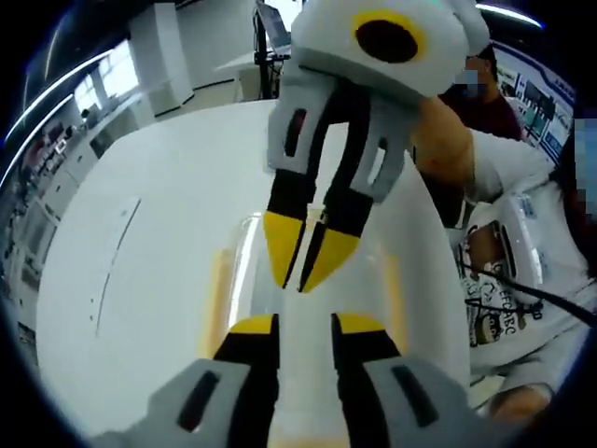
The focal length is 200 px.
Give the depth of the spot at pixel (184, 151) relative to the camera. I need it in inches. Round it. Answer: The camera is 16 inches from the spot at pixel (184, 151).
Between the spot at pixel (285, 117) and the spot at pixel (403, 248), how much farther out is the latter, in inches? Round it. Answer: It's 6 inches farther away.
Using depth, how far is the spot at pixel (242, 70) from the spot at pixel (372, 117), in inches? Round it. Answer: That's roughly 91 inches.
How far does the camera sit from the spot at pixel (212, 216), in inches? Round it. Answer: That's 11 inches.
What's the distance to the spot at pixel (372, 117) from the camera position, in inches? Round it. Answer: I'd say 4 inches.
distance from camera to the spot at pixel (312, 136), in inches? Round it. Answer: Looks like 4 inches.
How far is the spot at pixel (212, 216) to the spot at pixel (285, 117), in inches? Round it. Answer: About 9 inches.
